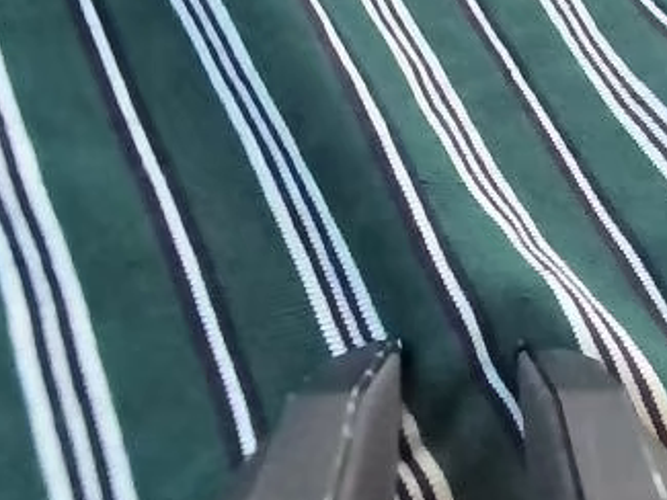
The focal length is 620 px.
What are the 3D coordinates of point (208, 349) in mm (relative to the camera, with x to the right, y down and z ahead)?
(-20, 16, 102)

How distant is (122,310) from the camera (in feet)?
0.337

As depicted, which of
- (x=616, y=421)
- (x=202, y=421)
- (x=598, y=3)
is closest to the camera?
(x=616, y=421)

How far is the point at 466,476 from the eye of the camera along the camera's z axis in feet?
0.301

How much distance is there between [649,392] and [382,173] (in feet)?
0.189

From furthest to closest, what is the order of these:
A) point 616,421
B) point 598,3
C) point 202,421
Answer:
point 598,3 → point 202,421 → point 616,421

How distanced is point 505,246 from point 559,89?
0.143 ft

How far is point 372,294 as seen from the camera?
0.104m

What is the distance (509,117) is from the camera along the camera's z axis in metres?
0.122

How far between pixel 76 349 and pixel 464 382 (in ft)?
0.192

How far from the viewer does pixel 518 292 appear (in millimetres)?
96

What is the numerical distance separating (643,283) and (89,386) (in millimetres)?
93

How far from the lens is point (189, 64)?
0.400 feet

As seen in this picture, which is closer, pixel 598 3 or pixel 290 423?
pixel 290 423

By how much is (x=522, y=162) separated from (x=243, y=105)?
5.1cm

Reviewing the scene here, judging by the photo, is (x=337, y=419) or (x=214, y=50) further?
(x=214, y=50)

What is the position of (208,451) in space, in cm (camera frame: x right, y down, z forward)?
(-1.9, 3.0, 9.5)

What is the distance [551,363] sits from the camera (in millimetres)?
80

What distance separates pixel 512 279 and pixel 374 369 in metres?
0.029

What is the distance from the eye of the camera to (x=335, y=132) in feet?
0.371

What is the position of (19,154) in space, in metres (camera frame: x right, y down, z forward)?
(-0.048, -0.014, 0.112)

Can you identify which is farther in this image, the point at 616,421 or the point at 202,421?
the point at 202,421

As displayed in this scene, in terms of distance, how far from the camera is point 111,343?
100 millimetres
